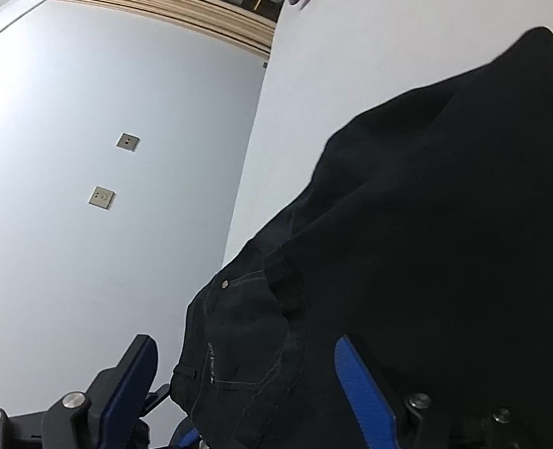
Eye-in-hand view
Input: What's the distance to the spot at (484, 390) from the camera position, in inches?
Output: About 3.8 inches from the camera.
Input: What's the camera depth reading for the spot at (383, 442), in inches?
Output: It's about 2.7 inches away.
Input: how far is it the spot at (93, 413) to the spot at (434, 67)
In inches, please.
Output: Approximately 12.0 inches.
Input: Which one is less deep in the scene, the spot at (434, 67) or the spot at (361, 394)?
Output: The nearer one is the spot at (361, 394).
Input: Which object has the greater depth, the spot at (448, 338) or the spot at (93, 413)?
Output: Farther: the spot at (448, 338)
